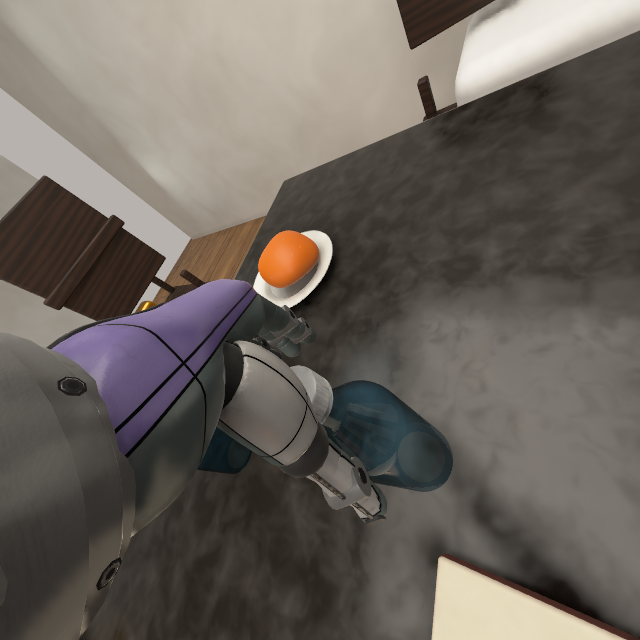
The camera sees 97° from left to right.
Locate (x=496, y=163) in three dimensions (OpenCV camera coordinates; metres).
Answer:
(0.280, -0.249, 0.447)

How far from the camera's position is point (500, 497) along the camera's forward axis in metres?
0.255

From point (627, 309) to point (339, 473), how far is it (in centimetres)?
33.4

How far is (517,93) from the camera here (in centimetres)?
49.7

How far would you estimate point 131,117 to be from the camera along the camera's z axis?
7.193 feet

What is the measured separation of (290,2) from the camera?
131.2 centimetres

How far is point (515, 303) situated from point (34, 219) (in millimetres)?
1385

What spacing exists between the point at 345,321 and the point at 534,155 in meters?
0.371

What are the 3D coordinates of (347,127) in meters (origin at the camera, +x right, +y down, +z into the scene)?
(0.171, -1.194, 1.745)

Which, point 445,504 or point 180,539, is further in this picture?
point 180,539

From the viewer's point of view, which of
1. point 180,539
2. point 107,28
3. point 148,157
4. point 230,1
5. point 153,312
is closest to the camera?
point 153,312

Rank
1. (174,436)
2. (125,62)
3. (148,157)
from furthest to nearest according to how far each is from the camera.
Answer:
(148,157)
(125,62)
(174,436)

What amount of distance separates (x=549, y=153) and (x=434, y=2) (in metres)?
0.770

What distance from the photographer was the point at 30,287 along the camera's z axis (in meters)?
0.946

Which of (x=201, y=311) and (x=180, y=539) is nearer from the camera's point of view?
(x=201, y=311)

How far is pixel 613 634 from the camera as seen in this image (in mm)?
178

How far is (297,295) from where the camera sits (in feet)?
1.770

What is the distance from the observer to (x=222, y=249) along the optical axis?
293.6cm

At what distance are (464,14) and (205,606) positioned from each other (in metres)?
1.423

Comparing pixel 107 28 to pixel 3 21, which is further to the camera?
pixel 3 21

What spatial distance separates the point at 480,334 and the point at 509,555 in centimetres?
20.8

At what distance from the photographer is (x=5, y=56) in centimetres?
205.4

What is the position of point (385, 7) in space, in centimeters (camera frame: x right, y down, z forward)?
(28.7, -136.8, 123.1)
